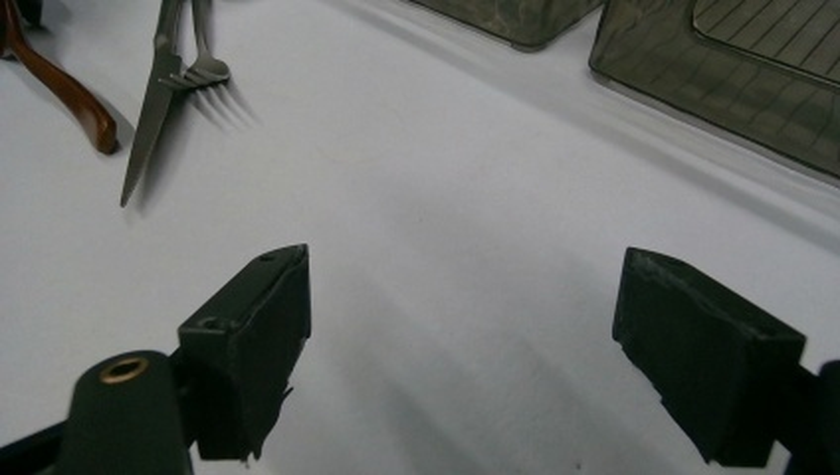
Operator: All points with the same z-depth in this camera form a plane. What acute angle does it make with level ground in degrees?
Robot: 36°
